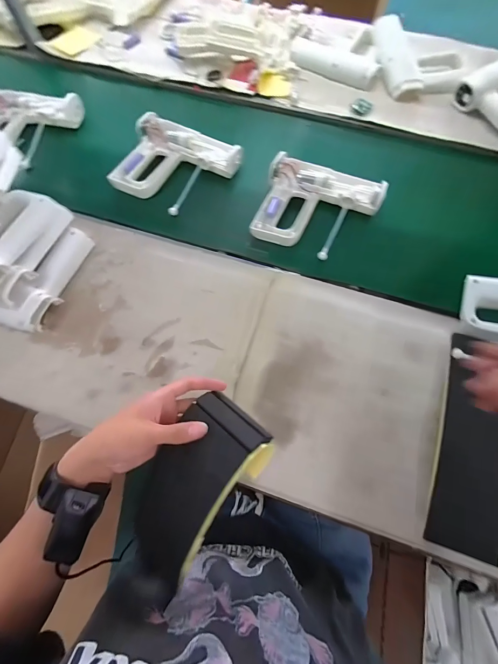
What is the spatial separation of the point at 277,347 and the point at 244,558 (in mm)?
299

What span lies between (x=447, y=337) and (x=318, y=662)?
43.7 cm

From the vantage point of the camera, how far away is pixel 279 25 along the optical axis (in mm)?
758

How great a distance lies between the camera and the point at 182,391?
369 millimetres

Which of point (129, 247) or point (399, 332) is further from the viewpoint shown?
point (129, 247)

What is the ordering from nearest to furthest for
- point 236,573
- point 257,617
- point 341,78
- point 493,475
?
point 257,617 < point 236,573 < point 493,475 < point 341,78

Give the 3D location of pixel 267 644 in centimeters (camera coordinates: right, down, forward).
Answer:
(1.8, 30.6, 30.2)

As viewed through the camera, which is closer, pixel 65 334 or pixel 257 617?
pixel 257 617

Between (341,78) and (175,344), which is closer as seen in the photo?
(175,344)

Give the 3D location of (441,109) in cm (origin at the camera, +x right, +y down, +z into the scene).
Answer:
(42.3, -48.9, 67.9)

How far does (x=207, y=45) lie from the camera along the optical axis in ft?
2.257

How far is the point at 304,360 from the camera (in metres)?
0.482

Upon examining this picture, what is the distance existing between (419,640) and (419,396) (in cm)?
57.9

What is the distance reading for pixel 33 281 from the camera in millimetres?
481

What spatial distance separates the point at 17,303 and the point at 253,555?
495mm

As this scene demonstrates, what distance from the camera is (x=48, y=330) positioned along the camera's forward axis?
517 millimetres

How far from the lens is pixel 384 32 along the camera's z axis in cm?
71.2

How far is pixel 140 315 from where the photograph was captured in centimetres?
52.2

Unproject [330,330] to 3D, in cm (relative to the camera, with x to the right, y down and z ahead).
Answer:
(13.1, -0.2, 49.6)

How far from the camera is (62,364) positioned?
50.1cm

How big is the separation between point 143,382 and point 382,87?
808 mm

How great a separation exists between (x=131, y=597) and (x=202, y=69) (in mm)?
1000

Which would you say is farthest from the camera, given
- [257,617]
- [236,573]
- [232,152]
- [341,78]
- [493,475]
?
[341,78]
